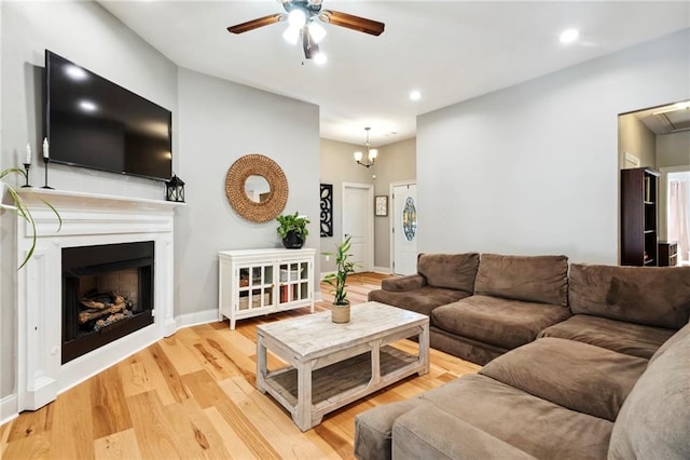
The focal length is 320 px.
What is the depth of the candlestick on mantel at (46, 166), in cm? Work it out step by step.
Endpoints: (47, 137), (47, 189)
Actual span ≈ 33.5 cm
Span in the image = 189 − 137 = 52 px
Depth = focal length × actual span ÷ span in the image = 320 × 33.5 ÷ 52 = 206.2 cm
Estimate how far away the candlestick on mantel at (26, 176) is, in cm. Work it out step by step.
Endpoints: (26, 163), (26, 187)
Actual span ≈ 15.5 cm
Span in the image = 187 − 163 = 24 px
Depth = focal length × actual span ÷ span in the image = 320 × 15.5 ÷ 24 = 206.7 cm
